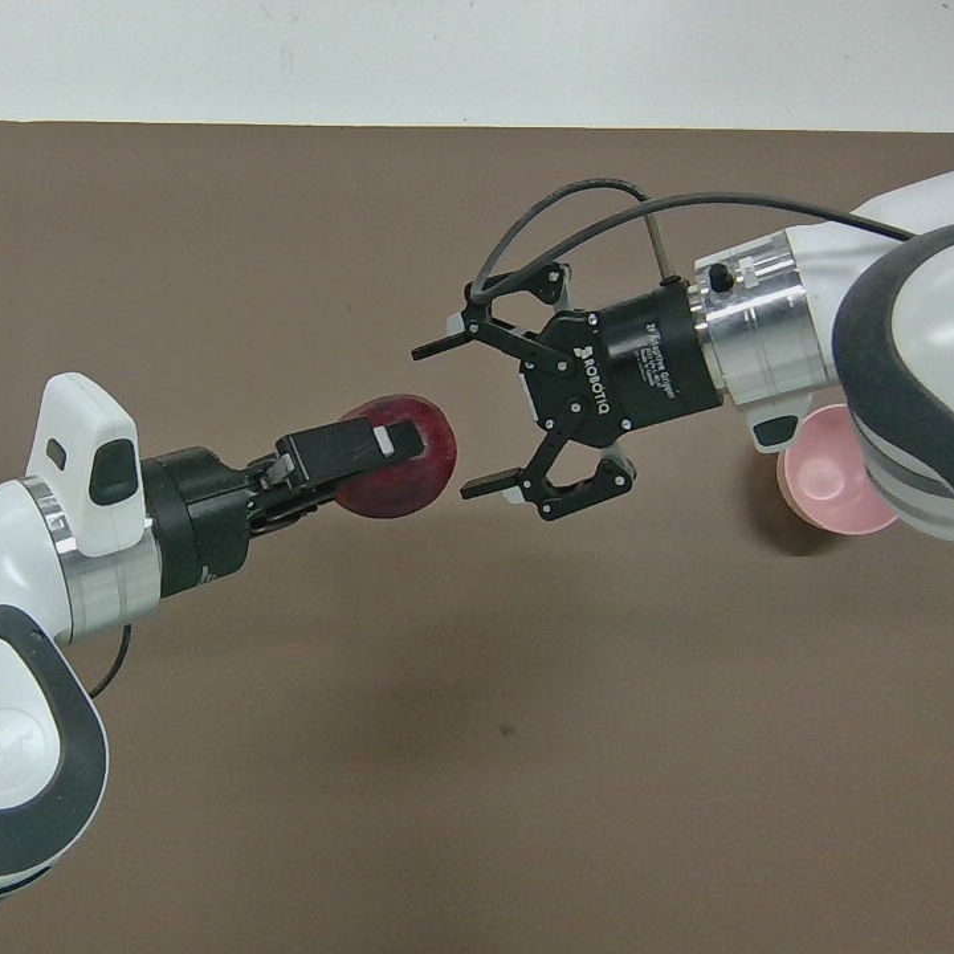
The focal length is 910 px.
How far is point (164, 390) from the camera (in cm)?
89.3
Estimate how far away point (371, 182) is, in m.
0.93
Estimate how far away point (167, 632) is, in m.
0.86
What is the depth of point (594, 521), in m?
0.88
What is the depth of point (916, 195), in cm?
43.5
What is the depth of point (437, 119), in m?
0.94
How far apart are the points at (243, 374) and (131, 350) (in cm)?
11.1
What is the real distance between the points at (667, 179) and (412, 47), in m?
0.30
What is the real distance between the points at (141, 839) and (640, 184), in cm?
80.4
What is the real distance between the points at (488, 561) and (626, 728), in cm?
20.1
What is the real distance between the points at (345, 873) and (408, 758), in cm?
11.7
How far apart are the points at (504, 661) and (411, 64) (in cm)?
61.7
